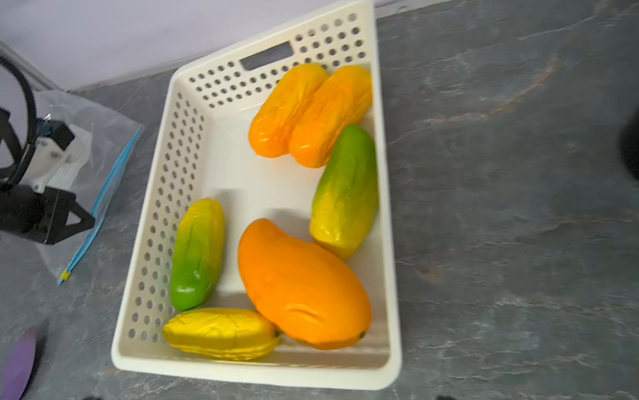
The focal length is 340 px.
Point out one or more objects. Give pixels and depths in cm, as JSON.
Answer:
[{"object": "mango", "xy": [302, 285], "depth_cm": 26.8}, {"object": "white basket", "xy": [250, 378], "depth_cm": 23.4}]

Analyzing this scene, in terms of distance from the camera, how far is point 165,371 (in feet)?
0.840

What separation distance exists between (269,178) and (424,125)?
6.84 inches

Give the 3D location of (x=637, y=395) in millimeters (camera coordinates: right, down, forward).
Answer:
(198, 117, 242)

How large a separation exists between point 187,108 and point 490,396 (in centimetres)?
43.2

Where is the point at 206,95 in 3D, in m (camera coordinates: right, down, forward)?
(-0.157, -0.132, 0.452)

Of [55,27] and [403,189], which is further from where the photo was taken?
[55,27]

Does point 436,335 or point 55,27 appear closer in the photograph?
point 436,335

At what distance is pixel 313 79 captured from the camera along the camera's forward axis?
39.2 centimetres

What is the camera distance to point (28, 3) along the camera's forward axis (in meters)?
0.530

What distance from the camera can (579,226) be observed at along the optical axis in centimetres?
29.4

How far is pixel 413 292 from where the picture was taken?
0.305m

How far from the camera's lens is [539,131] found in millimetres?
336

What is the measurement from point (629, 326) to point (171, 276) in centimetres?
38.7

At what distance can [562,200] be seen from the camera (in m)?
0.306

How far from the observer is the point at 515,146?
1.102 ft

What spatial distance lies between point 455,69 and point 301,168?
0.184 metres

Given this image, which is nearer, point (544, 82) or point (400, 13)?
point (544, 82)
